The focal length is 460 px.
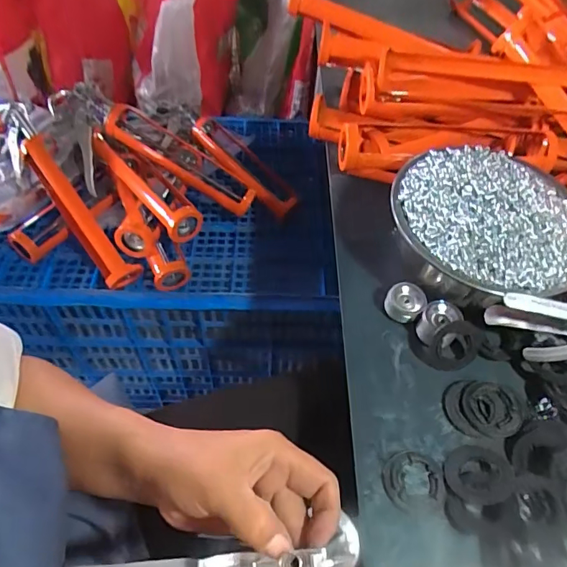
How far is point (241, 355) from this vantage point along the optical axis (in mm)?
809

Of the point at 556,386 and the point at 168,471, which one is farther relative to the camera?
the point at 556,386

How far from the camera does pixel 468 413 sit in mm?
385

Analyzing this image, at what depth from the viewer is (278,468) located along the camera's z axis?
0.931 ft

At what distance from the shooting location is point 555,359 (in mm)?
391

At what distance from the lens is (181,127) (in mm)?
842

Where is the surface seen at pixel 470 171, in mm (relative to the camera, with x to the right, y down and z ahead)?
(182, -108, 447)

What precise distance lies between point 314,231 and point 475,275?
1.135 ft

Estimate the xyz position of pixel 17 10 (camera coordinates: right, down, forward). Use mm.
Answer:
(-520, -534, 901)

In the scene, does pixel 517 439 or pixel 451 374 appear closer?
pixel 517 439

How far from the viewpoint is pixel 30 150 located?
659mm

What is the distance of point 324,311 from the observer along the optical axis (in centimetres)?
67.3

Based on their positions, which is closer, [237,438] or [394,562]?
[237,438]

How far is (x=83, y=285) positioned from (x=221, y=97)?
0.646m

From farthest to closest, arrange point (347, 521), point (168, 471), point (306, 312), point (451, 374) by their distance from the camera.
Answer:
1. point (306, 312)
2. point (451, 374)
3. point (347, 521)
4. point (168, 471)

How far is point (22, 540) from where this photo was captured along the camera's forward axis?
0.263 meters

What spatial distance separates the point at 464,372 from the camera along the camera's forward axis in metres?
0.414

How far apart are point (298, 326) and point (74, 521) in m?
0.427

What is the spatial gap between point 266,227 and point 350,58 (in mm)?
286

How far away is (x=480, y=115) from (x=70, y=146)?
614 mm

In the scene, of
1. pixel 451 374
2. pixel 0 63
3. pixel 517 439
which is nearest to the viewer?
pixel 517 439

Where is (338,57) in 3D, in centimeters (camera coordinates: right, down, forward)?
(7.0, -28.7, 58.7)

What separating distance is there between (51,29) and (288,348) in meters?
0.802
